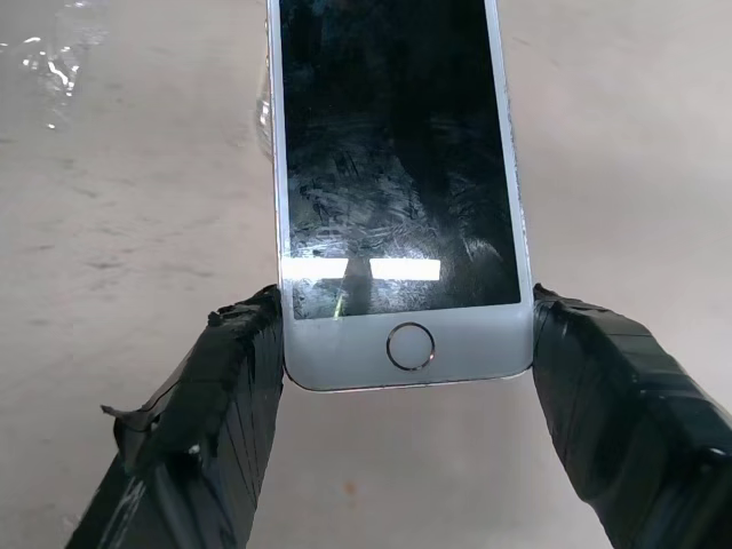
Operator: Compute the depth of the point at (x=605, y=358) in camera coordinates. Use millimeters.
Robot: Roughly 67 millimeters.
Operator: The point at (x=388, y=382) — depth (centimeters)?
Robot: Roughly 8.9 centimeters from the viewpoint.
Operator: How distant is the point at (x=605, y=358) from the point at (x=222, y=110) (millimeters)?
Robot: Around 104 millimeters, point to point.
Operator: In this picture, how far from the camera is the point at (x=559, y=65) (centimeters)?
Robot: The point at (x=559, y=65) sits about 13.9 centimeters away.
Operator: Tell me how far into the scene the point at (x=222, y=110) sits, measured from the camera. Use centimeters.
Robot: Roughly 11.6 centimeters.
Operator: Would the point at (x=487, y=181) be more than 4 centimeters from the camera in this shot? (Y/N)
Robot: Y
